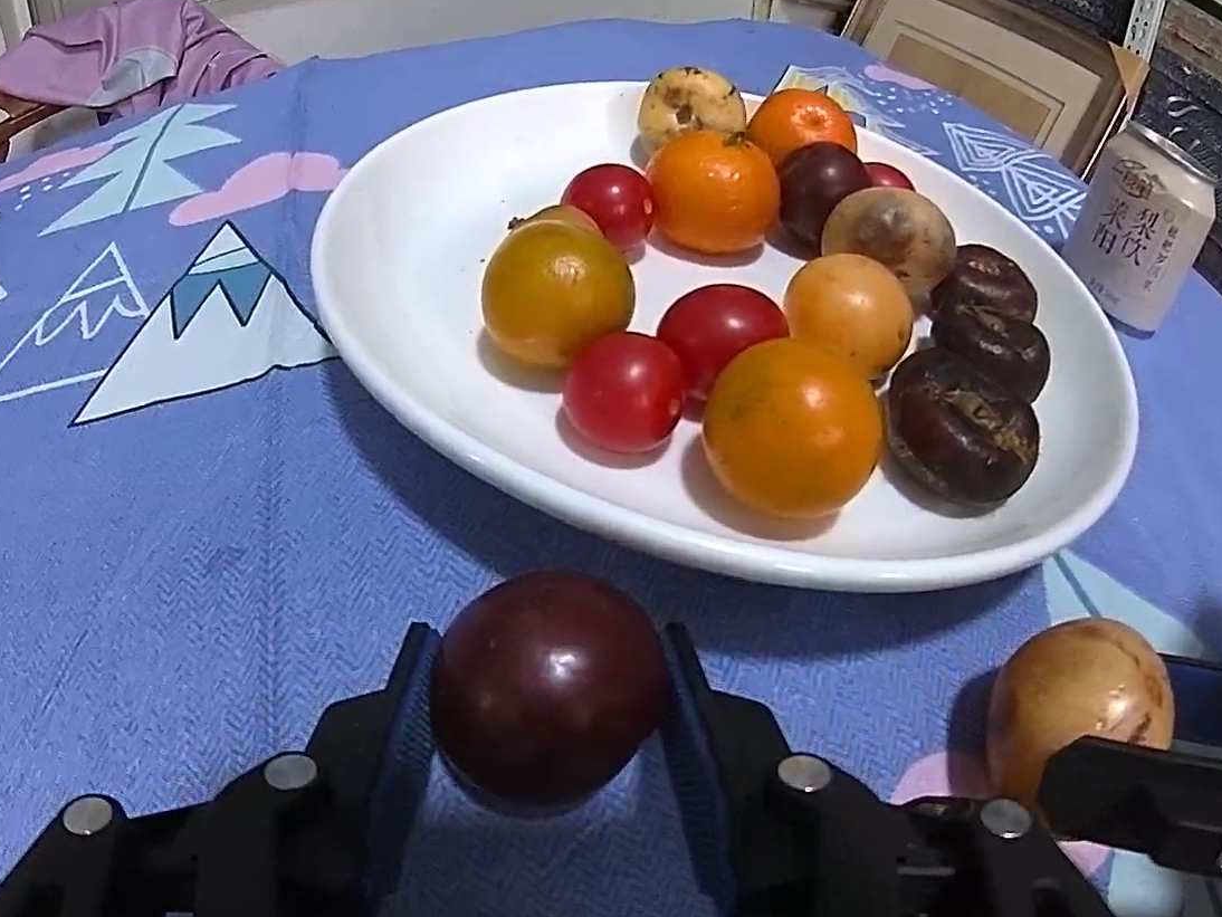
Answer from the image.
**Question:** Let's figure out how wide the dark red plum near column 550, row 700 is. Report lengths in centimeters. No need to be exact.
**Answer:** roughly 4 cm

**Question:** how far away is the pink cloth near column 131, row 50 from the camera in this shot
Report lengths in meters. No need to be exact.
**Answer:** It's about 0.66 m away.

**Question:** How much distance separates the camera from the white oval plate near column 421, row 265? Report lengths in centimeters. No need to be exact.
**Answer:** Maybe 20 cm.

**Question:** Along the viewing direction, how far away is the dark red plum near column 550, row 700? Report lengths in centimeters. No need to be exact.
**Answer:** About 9 cm from the camera.

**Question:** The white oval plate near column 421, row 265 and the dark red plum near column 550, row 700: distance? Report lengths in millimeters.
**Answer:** They're about 145 mm apart.

